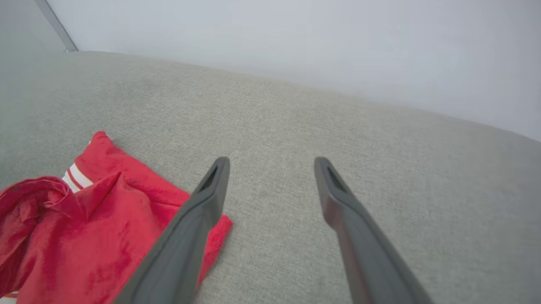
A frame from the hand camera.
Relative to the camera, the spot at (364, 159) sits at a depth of 26.5 centimeters.
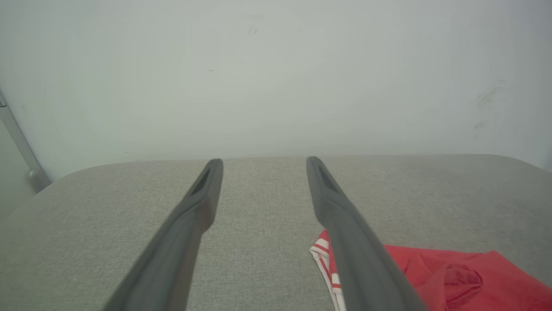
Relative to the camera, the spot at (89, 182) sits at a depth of 38.3 centimeters.
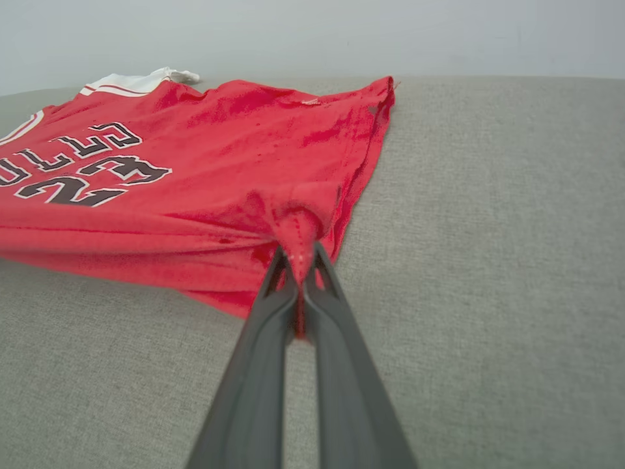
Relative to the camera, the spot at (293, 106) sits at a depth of 30.7 centimeters.
